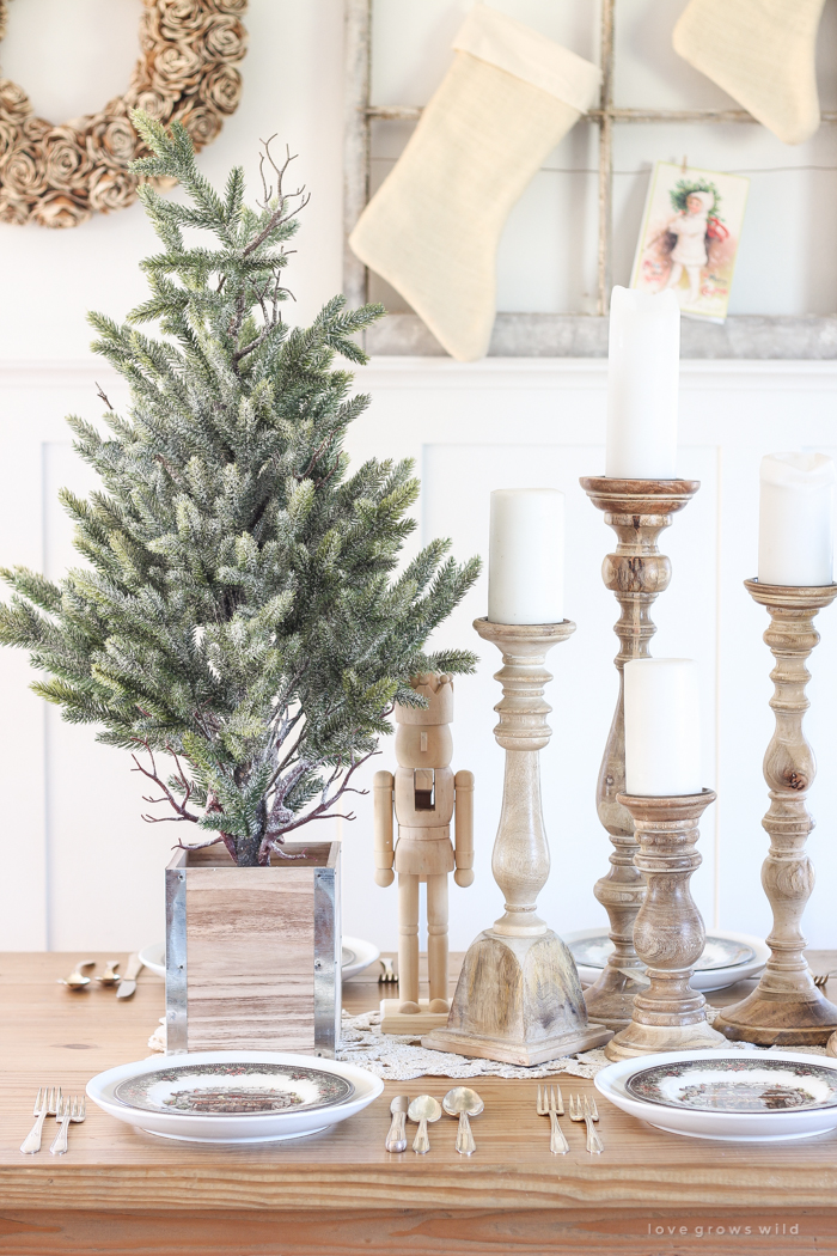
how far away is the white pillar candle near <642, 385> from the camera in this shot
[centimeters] Its depth is about 201cm.
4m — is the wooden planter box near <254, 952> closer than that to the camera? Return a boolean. true
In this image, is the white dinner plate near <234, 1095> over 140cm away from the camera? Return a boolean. true
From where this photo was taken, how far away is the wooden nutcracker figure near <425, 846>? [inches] 81in.
